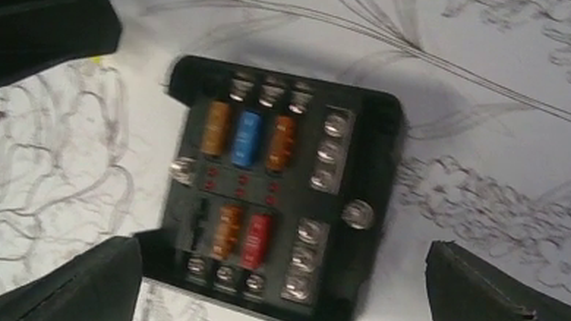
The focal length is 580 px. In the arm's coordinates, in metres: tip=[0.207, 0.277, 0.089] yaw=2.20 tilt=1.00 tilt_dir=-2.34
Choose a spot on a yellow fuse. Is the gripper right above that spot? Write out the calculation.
Yellow fuse: at (220, 113)
Spot straight below the gripper: (318, 250)
Error right in the picture ~ -0.034 m
Error up in the picture ~ 0.050 m
Picture right, in the arm's axes = (cos(yaw), sin(yaw)) = (cos(2.20), sin(2.20)) = (-0.589, 0.808)
Picture up, in the arm's axes = (-sin(yaw), cos(yaw)) = (-0.808, -0.589)
Move = error right * picture right + error up * picture up = -0.034 * (-0.589, 0.808) + 0.050 * (-0.808, -0.589) = (-0.020, -0.057) m
New position = tip + move = (0.207, 0.277) + (-0.020, -0.057) = (0.187, 0.220) m
Length of the move = sqrt((-0.020)**2 + (-0.057)**2) = 0.060 m
Lined up (within 0.02 m)? 0.060 >= 0.02, so no
